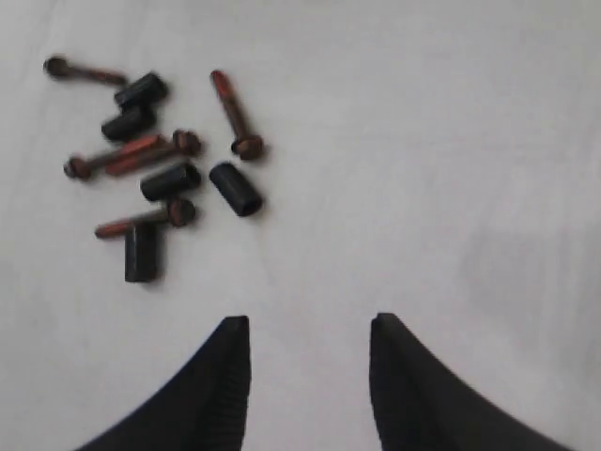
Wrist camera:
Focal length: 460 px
From the look of it, the sleeve at (236, 188) is 26.8 cm from the camera.
The camera's distance to the point at (205, 256) comes out to 28.0 cm.
Going straight from the bolt at (233, 113) to the point at (470, 345) covers 18.7 cm.
The depth of the bolt at (233, 113) is 28.9 cm.
distance from the point at (105, 413) to the sleeve at (236, 188) is roughly 15.5 cm
Of the two, the point at (325, 87) and the point at (470, 345), the one nearest the camera is the point at (470, 345).
Depth comparison of the point at (105, 413) and the point at (149, 106): the farther is the point at (149, 106).
